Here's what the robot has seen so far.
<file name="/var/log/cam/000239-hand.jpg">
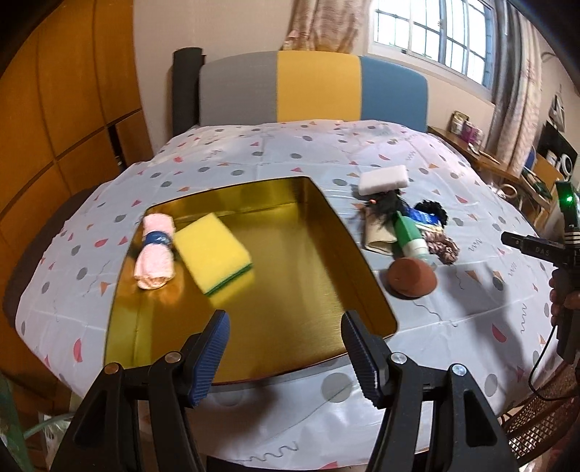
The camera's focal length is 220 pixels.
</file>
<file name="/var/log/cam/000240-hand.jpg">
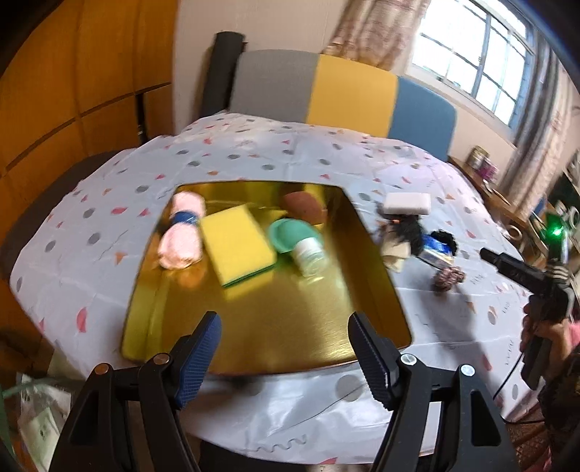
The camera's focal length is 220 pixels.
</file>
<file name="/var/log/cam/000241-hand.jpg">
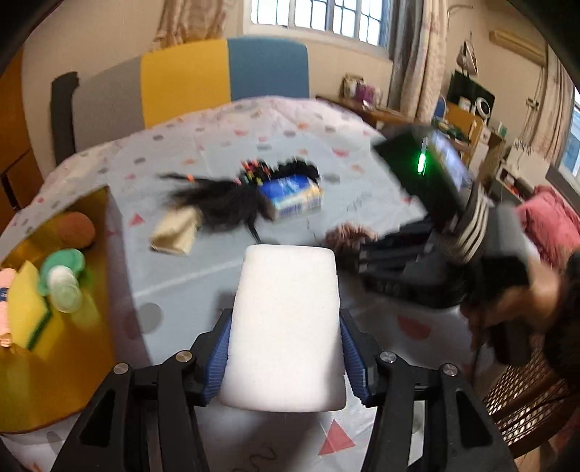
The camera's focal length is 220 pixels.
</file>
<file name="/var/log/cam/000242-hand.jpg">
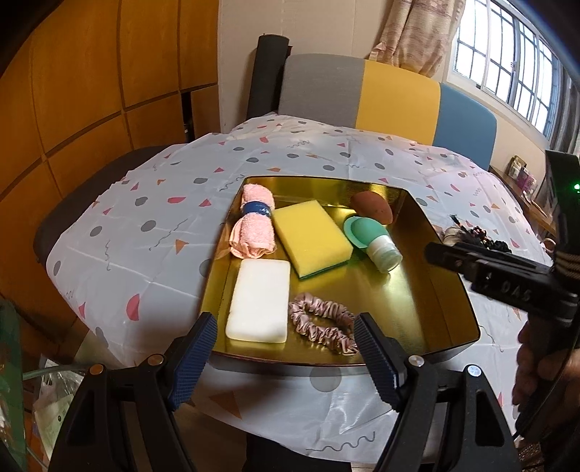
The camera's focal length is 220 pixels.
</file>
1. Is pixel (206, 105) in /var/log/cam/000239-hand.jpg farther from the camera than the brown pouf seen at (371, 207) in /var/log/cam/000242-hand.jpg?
yes
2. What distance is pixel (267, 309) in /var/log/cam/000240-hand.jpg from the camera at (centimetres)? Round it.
around 25 cm
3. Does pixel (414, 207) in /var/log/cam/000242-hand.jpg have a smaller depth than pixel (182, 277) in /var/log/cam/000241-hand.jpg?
no
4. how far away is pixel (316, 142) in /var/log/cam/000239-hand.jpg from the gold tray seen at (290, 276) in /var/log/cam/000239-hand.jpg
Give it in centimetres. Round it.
around 51 cm
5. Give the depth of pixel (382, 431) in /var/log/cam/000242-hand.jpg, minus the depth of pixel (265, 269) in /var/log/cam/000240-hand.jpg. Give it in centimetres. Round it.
-14 cm
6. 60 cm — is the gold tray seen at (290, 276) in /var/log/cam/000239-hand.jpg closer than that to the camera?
yes
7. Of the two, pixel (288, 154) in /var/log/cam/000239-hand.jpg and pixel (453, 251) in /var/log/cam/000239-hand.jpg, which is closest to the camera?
pixel (453, 251) in /var/log/cam/000239-hand.jpg
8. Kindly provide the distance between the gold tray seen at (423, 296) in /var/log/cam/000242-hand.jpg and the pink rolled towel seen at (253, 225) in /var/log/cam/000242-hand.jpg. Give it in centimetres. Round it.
around 24 cm
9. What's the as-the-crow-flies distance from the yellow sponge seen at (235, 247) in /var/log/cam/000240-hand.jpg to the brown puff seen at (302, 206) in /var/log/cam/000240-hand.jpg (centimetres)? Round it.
around 12 cm
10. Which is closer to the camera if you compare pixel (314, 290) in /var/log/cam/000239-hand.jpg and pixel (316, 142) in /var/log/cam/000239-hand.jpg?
pixel (314, 290) in /var/log/cam/000239-hand.jpg
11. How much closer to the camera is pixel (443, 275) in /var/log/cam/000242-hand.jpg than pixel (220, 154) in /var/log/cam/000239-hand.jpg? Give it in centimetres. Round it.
32 cm
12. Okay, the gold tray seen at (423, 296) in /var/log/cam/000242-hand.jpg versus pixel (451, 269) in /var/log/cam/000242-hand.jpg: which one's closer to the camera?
pixel (451, 269) in /var/log/cam/000242-hand.jpg
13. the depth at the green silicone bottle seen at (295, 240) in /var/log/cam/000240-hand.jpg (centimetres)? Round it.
around 28 cm
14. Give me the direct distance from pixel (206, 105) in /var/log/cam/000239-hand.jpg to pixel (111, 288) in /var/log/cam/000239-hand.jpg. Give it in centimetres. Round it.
around 97 cm
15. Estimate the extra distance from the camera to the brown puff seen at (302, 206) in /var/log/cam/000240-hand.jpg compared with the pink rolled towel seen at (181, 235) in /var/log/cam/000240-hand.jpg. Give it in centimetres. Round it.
around 7 cm
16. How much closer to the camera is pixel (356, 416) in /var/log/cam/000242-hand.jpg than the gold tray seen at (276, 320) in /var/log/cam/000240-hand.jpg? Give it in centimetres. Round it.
8 cm
